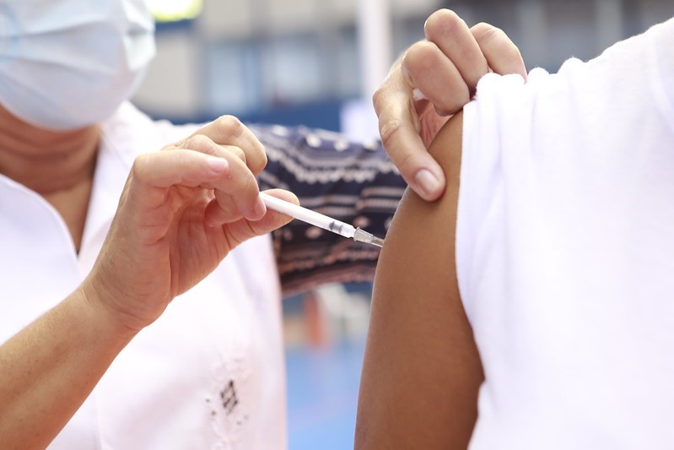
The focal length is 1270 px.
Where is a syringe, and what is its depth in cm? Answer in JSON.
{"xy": [320, 220], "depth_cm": 60.3}
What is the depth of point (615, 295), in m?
0.484
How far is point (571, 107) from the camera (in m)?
0.513
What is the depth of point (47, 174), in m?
0.776
